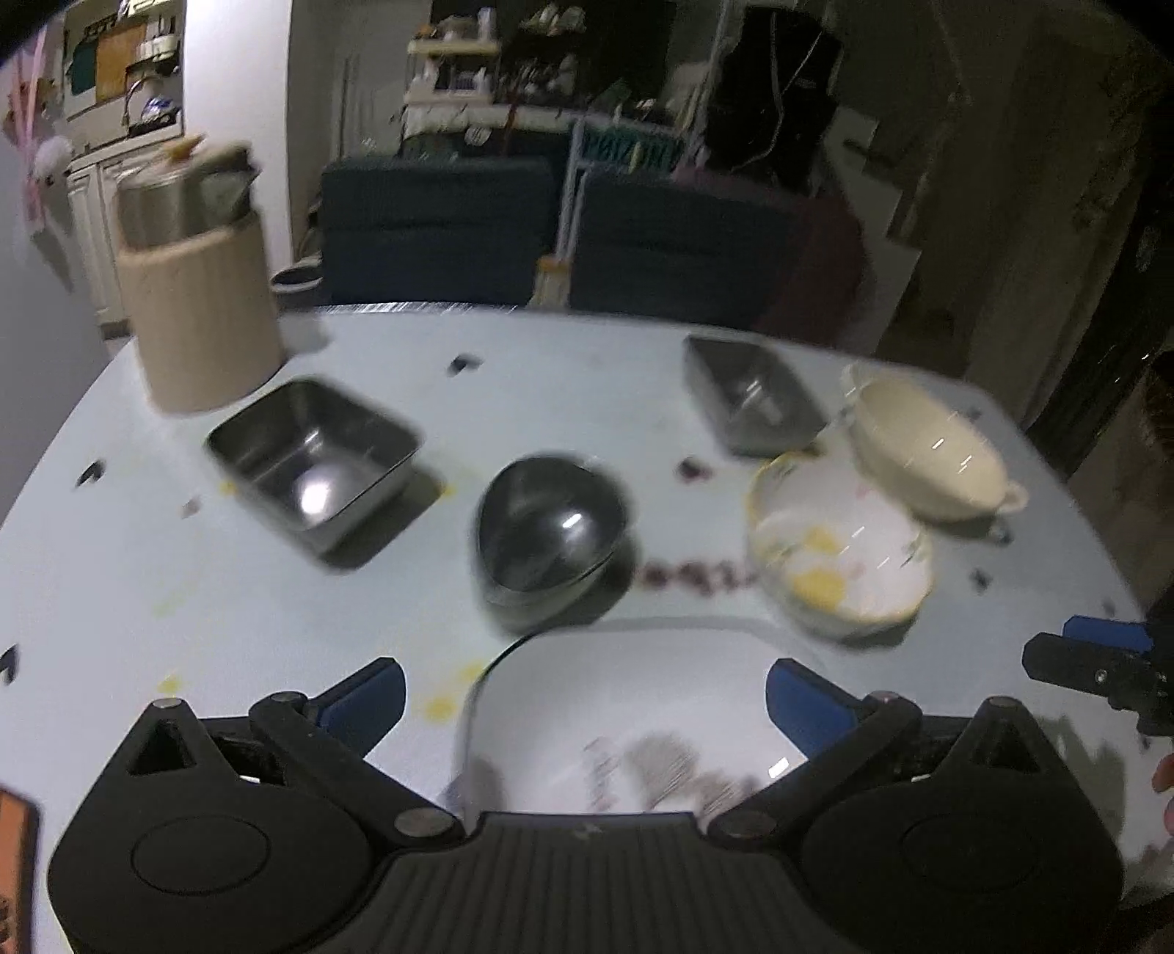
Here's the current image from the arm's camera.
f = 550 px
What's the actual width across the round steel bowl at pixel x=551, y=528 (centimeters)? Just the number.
8.1
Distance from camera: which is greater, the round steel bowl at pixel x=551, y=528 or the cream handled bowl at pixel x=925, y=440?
cream handled bowl
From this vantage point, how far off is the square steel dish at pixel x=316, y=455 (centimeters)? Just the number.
37.7
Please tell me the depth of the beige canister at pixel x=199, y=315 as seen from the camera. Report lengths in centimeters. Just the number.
33.2
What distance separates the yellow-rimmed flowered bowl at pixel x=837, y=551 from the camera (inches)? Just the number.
15.3
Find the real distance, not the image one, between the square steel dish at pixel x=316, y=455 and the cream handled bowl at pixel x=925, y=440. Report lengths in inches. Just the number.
22.3
